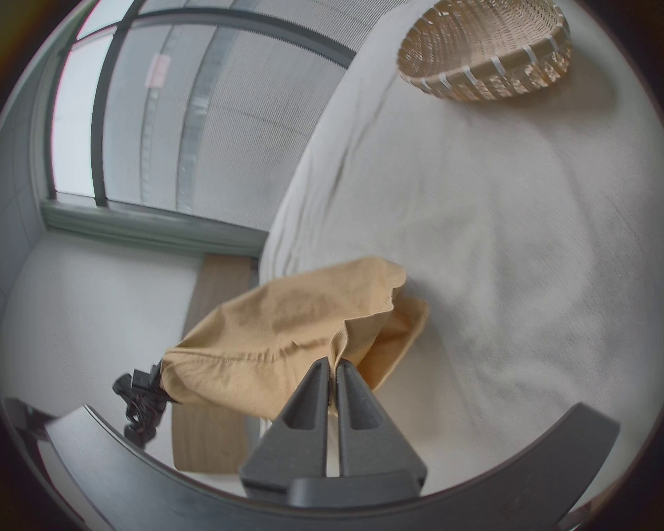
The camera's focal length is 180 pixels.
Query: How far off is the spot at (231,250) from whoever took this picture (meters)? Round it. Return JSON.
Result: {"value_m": 1.37}
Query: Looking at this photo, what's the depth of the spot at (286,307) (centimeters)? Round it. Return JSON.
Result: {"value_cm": 23}
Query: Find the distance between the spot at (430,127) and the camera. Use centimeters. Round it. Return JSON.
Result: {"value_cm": 21}
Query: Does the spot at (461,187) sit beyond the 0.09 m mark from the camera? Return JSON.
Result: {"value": true}
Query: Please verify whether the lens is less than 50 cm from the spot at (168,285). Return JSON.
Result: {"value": false}
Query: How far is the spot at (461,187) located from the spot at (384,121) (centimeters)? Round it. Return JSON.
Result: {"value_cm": 27}
